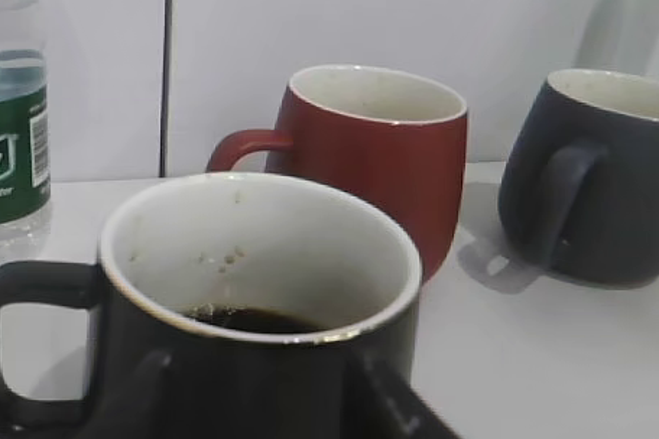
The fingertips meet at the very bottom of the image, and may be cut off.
the cup @ x=262, y=387 approach depth from the gripper tips ... 0.023 m
